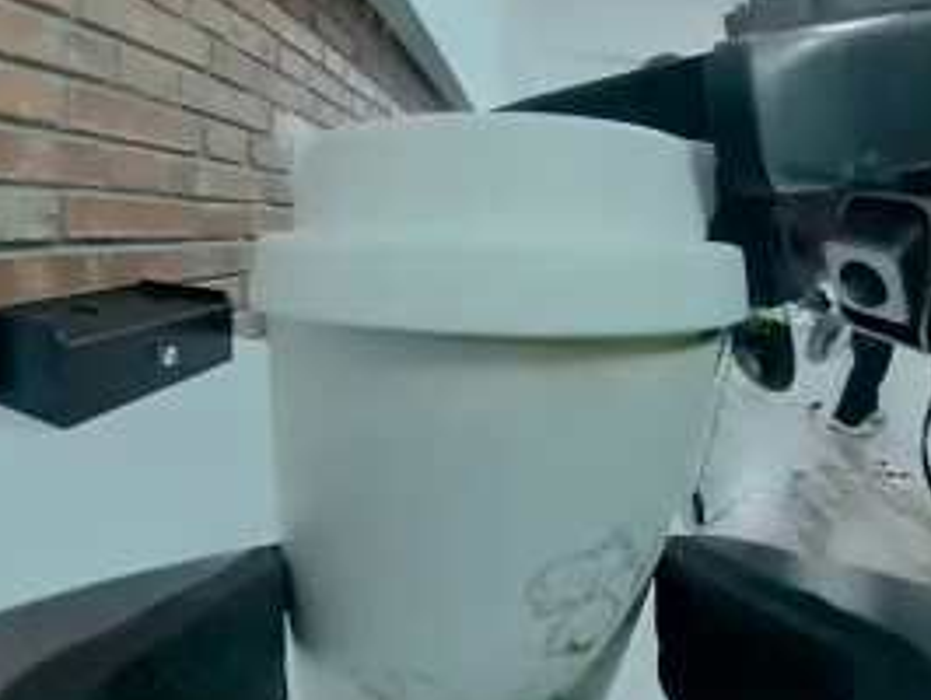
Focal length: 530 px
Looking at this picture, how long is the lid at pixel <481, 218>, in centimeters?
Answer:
5.1
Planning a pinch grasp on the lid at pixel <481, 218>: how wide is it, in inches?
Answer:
0.9
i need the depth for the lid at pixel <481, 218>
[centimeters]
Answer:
5.5
